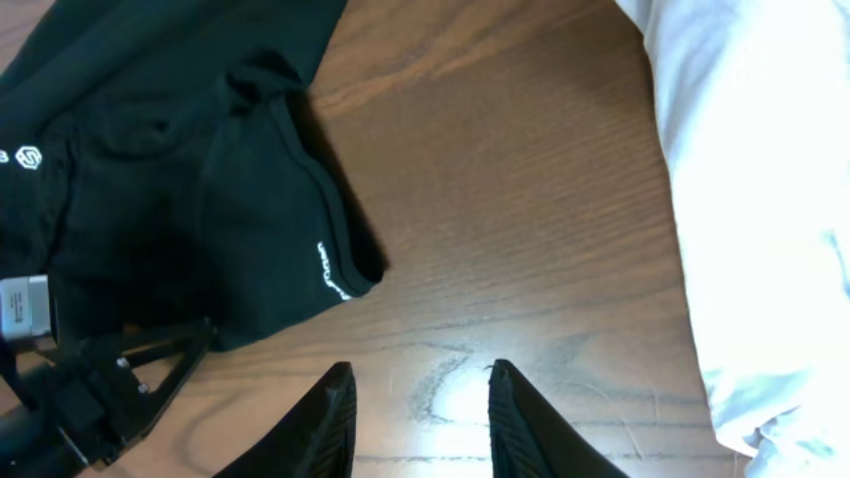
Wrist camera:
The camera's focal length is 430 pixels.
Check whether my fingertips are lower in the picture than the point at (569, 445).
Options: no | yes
no

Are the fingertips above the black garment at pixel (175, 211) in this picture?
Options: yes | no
no

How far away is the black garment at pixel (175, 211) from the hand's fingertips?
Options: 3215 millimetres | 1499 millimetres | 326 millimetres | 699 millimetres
326 millimetres

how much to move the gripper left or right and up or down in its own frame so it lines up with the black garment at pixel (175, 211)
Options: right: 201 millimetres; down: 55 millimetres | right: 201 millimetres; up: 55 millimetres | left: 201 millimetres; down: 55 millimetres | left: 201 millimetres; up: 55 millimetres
left: 201 millimetres; down: 55 millimetres

